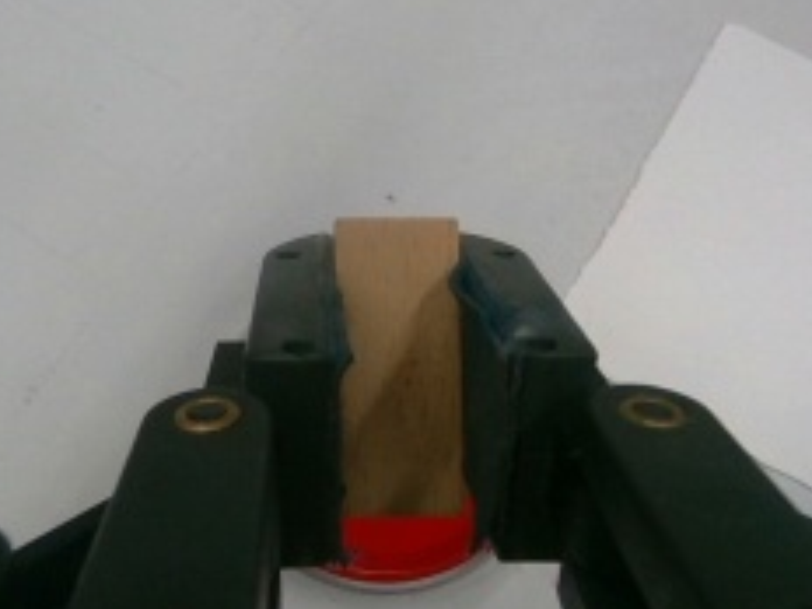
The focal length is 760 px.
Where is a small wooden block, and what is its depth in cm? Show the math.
Pixel: (393, 253)
Endpoints: (395, 220), (406, 511)
Span in pixels = √((406 − 395)² + (511 − 220)²) = 291 px
True span ≈ 3.8 cm
Depth = focal length × true span ÷ span in pixels = 760 × 3.8 ÷ 291 = 9.9 cm
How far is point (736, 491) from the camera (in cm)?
6.6
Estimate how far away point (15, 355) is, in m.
0.202
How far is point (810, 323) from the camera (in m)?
0.190
